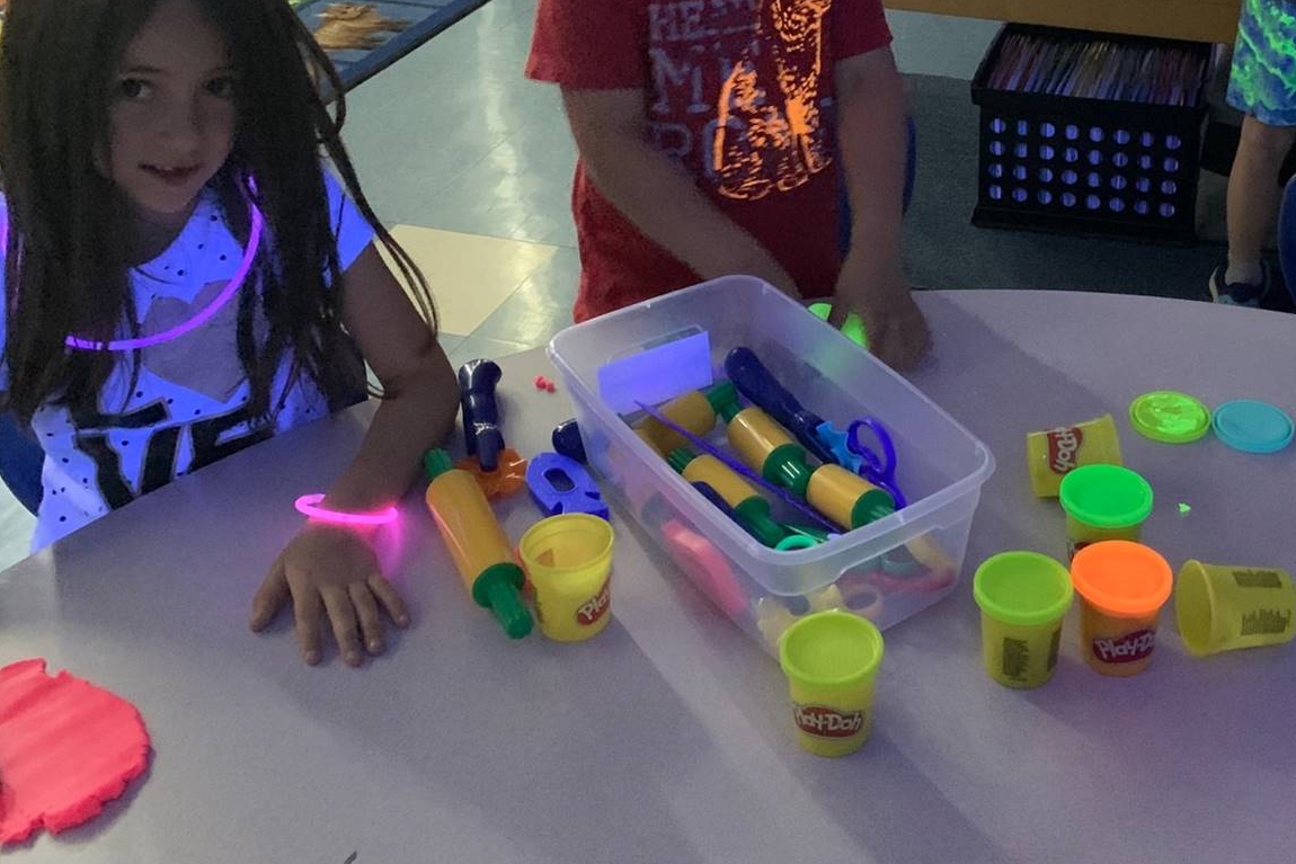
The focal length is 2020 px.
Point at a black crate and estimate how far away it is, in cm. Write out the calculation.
Pixel: (1088, 152)
Opposite edges: (982, 140), (1196, 163)
Size in pixels = sqrt((1196 - 982)^2 + (163 - 140)^2) = 215 px
True size: about 29.0 cm
Depth = focal length * true size / size in pixels = 2020 * 29.0 / 215 = 272.5 cm
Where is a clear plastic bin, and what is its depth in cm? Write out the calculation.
Pixel: (828, 390)
Opposite edges: (565, 330), (958, 572)
Size in pixels = sqrt((958 - 565)^2 + (572 - 330)^2) = 462 px
True size: about 29.2 cm
Depth = focal length * true size / size in pixels = 2020 * 29.2 / 462 = 127.7 cm
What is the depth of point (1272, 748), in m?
1.154
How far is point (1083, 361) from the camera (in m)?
1.433
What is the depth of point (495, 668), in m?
1.191
